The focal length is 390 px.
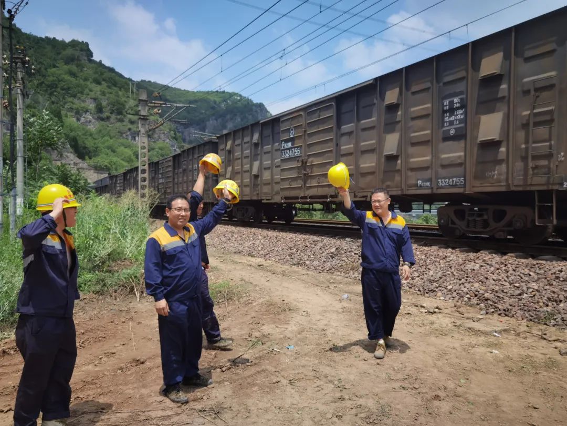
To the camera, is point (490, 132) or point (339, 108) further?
point (339, 108)

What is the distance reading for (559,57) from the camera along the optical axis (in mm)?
6324

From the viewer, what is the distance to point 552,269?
5566 mm

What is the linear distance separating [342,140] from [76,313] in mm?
7745

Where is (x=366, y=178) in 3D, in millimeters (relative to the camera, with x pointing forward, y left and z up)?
(9867, -2122, 890)

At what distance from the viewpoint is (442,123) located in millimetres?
8047

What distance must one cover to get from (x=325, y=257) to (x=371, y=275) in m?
4.71

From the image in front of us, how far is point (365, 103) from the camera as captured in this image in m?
9.99

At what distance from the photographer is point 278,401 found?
9.66 feet

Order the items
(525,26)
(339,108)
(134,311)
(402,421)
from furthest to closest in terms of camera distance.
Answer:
(339,108) > (525,26) > (134,311) > (402,421)

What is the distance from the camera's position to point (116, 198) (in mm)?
14508

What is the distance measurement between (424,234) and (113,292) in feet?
23.5

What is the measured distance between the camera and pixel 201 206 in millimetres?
4320

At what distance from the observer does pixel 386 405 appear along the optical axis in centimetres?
284

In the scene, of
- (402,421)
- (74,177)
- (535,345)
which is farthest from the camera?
(74,177)

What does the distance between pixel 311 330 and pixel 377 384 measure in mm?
1422

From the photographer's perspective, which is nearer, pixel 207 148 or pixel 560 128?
pixel 560 128

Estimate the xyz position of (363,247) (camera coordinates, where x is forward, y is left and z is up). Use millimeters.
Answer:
(3951, -817, -351)

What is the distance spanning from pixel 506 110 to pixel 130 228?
25.9ft

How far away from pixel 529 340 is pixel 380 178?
5.71 meters

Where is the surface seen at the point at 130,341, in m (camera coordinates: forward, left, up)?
(4.62, 1.83, -1.53)

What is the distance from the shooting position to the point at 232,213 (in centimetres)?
1777
